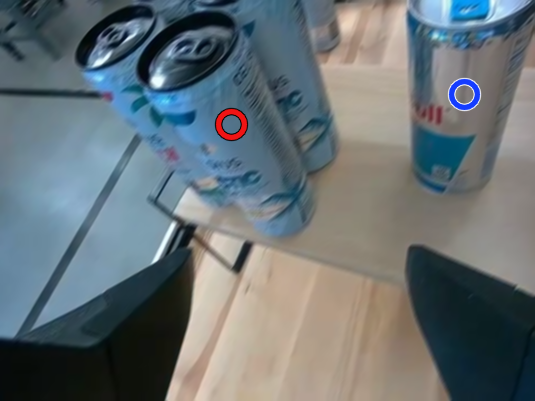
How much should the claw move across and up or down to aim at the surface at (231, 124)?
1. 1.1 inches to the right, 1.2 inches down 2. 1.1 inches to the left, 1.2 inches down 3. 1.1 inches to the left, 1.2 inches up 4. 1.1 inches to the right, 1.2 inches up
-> 3
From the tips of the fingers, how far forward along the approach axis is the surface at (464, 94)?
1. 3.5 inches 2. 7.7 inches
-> 1
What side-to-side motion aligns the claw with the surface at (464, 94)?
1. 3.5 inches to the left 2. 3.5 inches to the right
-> 2
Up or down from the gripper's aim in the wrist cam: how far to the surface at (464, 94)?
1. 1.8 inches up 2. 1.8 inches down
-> 1
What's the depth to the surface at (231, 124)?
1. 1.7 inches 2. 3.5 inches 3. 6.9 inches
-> 3
